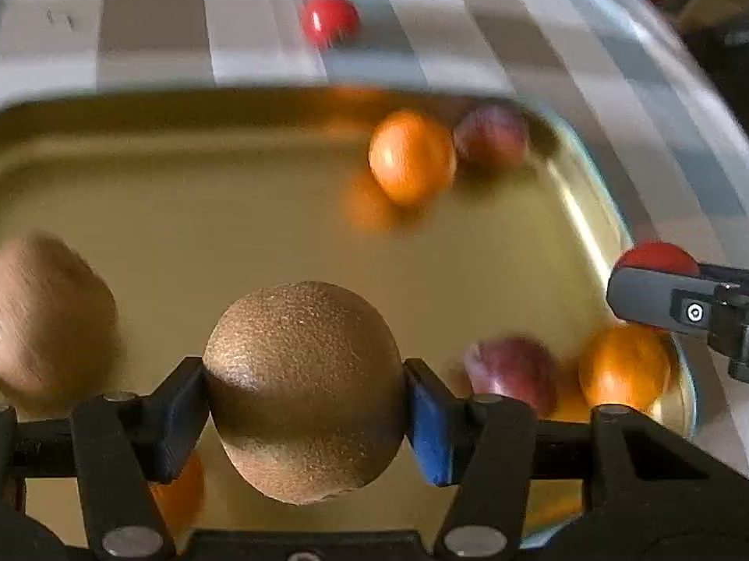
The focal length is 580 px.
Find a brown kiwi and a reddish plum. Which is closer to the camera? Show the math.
Brown kiwi: at (306, 389), depth ≈ 12.0 cm
Reddish plum: at (493, 136), depth ≈ 28.1 cm
Depths: 12.0 < 28.1
Closer to the camera: brown kiwi
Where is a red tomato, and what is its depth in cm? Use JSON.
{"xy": [330, 19], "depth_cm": 31.1}
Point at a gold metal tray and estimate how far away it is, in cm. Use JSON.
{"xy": [162, 187], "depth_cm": 25.1}
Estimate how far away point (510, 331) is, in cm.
25.1
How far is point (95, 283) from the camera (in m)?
0.19
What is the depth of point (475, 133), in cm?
28.6
